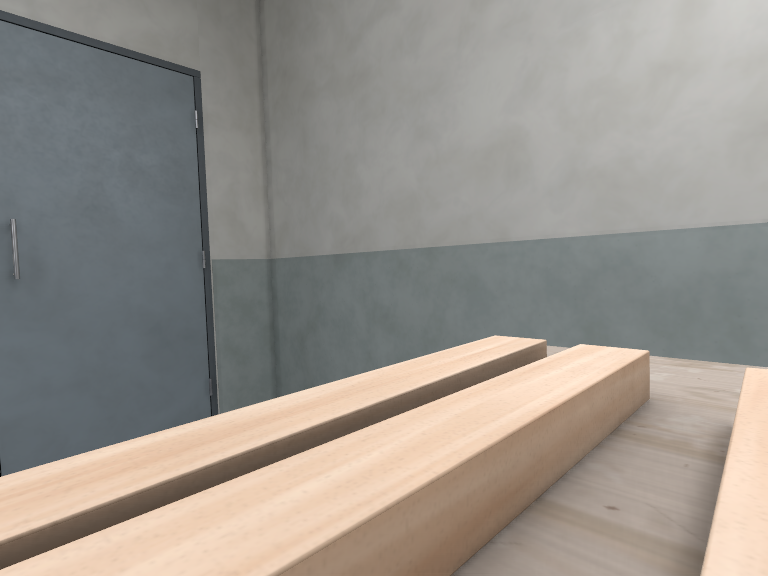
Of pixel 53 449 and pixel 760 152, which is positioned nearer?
pixel 760 152

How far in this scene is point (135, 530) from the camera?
0.114 meters

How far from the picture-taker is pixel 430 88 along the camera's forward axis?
191.4cm

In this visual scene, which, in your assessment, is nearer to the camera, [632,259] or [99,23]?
[632,259]

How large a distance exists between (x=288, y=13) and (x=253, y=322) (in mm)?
1881

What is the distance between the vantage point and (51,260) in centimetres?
202.4

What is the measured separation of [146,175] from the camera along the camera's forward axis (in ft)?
7.601

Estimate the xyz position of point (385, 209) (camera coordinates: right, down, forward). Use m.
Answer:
(0.007, -0.386, 2.140)

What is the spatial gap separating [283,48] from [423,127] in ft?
4.200

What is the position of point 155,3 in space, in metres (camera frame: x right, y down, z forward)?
(-1.233, -1.535, 2.349)

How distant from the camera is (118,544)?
0.354 ft

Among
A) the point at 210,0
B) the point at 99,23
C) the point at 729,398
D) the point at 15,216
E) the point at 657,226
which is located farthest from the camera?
the point at 210,0

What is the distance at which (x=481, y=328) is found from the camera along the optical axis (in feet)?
5.908

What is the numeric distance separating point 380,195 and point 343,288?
552 mm

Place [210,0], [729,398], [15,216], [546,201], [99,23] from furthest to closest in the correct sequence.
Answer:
[210,0], [99,23], [15,216], [546,201], [729,398]

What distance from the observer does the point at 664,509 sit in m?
0.177

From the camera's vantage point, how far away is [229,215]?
2.661 m

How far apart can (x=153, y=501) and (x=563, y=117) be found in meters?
1.696

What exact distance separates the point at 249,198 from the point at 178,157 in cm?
46.8

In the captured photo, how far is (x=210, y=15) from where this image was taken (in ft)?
8.425

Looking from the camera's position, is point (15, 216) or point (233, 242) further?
point (233, 242)

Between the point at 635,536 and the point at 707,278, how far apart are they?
1404mm

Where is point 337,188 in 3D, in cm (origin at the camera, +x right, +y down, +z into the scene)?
(-25.4, -54.3, 237.6)
